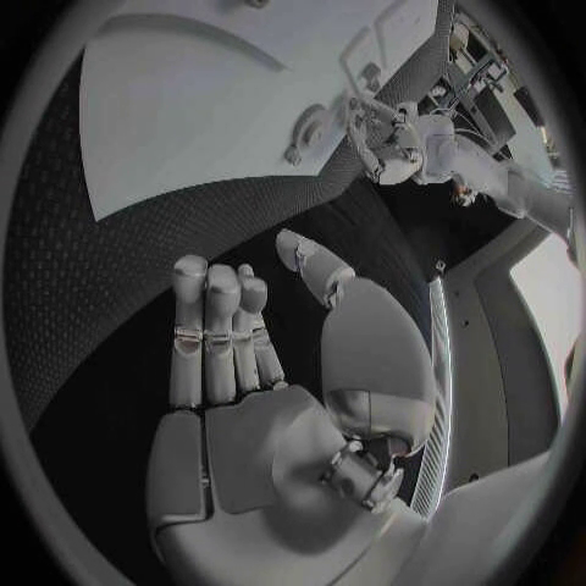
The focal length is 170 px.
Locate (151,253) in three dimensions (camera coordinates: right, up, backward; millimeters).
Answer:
(-162, 37, -151)

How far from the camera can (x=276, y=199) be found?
30.5 cm

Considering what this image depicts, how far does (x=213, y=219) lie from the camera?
0.205 meters

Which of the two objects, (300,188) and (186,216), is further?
(300,188)

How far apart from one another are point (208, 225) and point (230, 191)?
0.051 meters

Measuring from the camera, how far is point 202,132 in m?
0.098

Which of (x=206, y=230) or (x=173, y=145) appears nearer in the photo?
(x=173, y=145)

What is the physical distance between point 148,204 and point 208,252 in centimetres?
15.2

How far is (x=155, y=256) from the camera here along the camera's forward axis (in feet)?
0.526

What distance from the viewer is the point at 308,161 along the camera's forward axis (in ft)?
0.870

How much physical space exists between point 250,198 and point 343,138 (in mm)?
233

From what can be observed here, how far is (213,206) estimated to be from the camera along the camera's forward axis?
18.6cm

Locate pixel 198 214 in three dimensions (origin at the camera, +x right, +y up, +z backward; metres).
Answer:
(-0.111, 0.077, -0.174)

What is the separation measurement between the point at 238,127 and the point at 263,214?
19.2 cm

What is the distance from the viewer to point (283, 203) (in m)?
0.346

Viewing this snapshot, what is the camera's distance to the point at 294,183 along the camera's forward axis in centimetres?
30.7

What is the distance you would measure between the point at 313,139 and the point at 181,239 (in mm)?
208

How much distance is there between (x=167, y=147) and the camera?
0.278ft

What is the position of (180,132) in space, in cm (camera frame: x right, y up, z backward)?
(-8.2, 9.6, -8.4)

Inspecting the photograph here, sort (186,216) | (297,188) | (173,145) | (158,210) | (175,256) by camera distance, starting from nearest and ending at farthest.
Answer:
(173,145), (158,210), (186,216), (175,256), (297,188)

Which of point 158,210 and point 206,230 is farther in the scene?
point 206,230

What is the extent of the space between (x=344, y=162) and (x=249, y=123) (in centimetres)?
39.1

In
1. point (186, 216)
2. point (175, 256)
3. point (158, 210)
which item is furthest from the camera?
point (175, 256)
